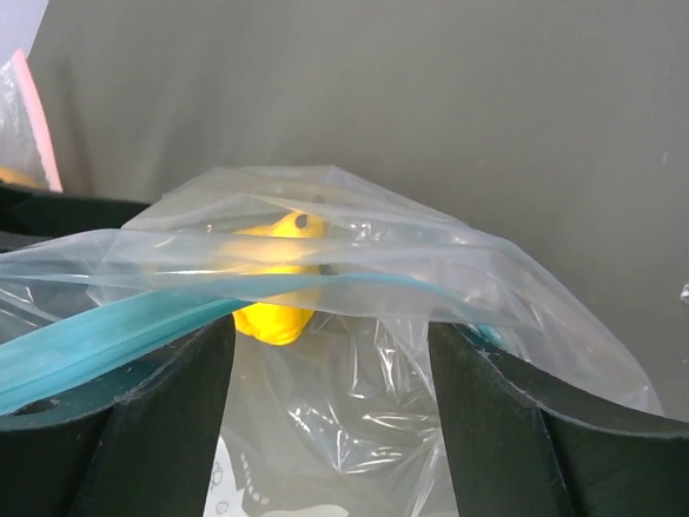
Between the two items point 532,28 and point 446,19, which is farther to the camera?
point 446,19

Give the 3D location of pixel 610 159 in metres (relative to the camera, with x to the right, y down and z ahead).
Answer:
(0.122, -0.045, 0.210)

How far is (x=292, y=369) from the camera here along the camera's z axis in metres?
0.27

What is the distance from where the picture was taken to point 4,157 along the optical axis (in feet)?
1.36

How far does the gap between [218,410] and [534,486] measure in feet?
0.28

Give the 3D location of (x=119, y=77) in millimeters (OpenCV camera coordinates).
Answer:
(-192, -155, 389)

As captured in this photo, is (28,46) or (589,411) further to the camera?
(28,46)

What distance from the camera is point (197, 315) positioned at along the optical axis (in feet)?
0.38

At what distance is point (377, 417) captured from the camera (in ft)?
0.80

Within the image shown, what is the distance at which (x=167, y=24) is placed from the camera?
36.7cm

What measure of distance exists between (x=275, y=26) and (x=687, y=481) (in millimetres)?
334

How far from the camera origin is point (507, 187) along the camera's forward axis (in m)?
0.23

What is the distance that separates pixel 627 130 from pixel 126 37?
38.9 centimetres

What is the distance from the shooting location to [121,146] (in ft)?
1.24

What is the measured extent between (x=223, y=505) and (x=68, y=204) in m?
0.20

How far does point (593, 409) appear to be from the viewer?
75 mm

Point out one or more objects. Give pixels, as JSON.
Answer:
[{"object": "teal zip strip", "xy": [84, 346]}]

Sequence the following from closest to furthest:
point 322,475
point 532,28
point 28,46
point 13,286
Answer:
point 13,286
point 532,28
point 322,475
point 28,46
